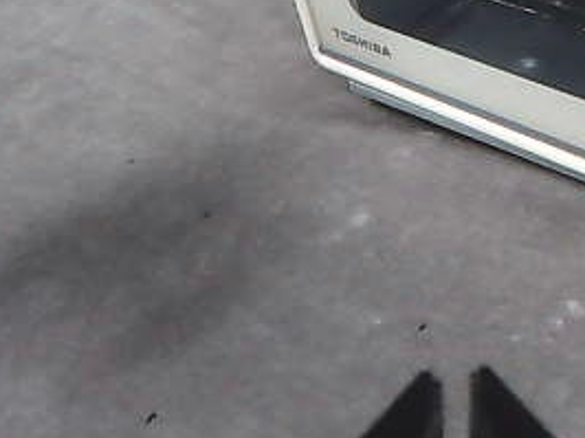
What's the distance from my viewpoint to the spot at (x=432, y=421) in cm?
about 10.7 cm
Quick one: depth of the spot at (x=84, y=108) in cm?
about 63.3 cm
Is the camera more than 74 cm away from the spot at (x=168, y=238)? True or false?
false
Could you tell me how far apart the spot at (x=216, y=296) and the spot at (x=168, y=238) really are in cm?
about 5.5 cm
What's the distance to the spot at (x=216, y=296) from the camera position in cm?
about 49.1 cm
Depth reading at the spot at (x=64, y=359) in cm?
about 48.8 cm
How far off is the spot at (x=449, y=69) from whoever took this picture in cm?
about 47.9 cm
how far is it the spot at (x=311, y=201) to the spot at (x=84, y=108)
Answer in cm.
about 18.4 cm
